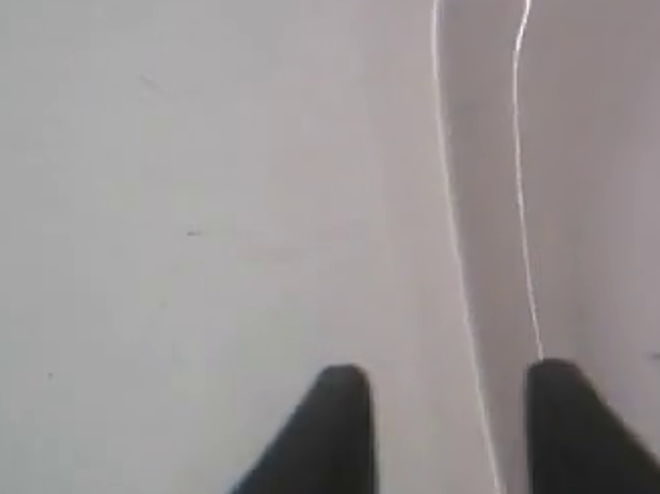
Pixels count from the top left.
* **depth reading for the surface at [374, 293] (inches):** 10.8
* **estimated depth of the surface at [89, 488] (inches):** 11.8
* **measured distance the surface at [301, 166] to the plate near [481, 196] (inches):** 2.1
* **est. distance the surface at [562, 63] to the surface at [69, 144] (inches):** 6.0
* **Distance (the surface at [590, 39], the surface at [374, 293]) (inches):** 3.6
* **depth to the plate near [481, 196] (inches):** 10.5
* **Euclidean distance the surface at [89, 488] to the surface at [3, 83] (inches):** 5.1
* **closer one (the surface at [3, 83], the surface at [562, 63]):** surface at [562, 63]
